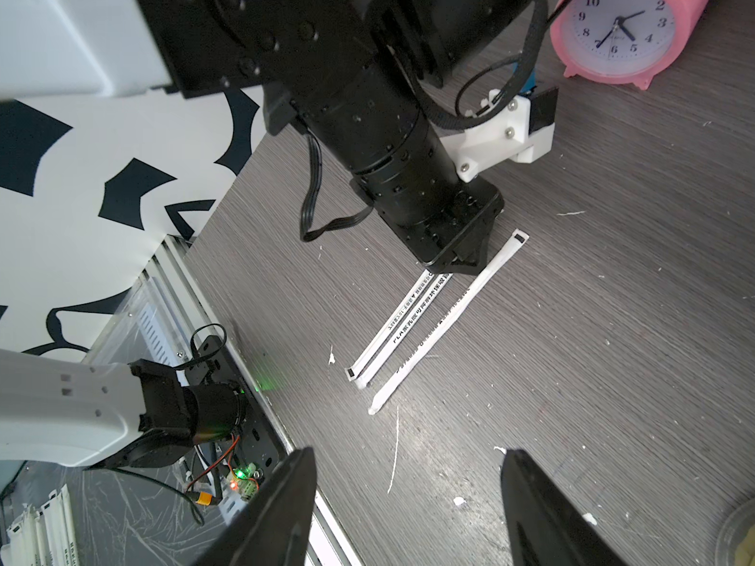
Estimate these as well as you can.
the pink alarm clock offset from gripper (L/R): 167 millimeters to the right
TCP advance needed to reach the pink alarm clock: 258 millimeters
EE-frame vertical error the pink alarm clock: 139 millimeters up
